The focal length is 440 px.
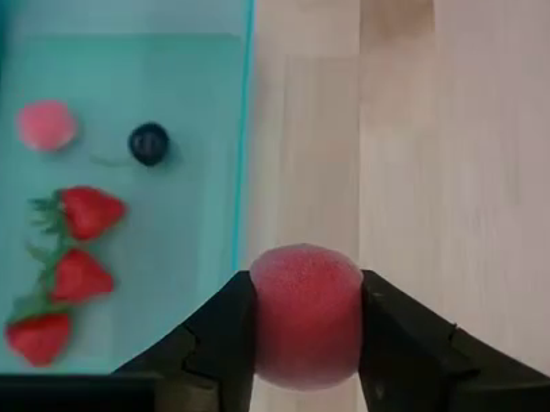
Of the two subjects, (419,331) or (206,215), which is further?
(206,215)

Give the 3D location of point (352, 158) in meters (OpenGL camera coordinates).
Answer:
(0.046, 0.028, -0.267)

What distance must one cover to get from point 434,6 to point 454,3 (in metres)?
0.013

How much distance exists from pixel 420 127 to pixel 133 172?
179 mm

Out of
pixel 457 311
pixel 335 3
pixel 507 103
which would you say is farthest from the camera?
pixel 335 3

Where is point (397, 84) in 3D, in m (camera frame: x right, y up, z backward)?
(0.077, 0.076, -0.277)

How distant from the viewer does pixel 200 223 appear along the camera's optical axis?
26.1cm

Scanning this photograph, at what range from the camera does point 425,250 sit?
252mm

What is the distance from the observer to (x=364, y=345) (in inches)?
3.53

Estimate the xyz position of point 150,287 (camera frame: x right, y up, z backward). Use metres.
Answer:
(-0.073, -0.048, -0.253)

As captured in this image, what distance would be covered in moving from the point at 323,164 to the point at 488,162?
0.098 meters

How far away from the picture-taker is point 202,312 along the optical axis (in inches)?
3.13

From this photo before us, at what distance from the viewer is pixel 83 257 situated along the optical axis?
0.239 m

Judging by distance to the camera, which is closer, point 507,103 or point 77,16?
point 507,103

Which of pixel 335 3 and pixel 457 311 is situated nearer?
pixel 457 311

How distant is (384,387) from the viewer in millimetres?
79

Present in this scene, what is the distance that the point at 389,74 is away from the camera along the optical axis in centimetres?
27.8

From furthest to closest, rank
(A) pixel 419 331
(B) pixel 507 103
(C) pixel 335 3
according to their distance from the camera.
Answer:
(C) pixel 335 3
(B) pixel 507 103
(A) pixel 419 331

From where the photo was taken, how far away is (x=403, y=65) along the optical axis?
0.917 feet

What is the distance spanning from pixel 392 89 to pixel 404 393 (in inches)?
9.30

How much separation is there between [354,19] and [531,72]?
11.5 centimetres

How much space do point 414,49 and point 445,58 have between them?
0.020m

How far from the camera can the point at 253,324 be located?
0.295 feet
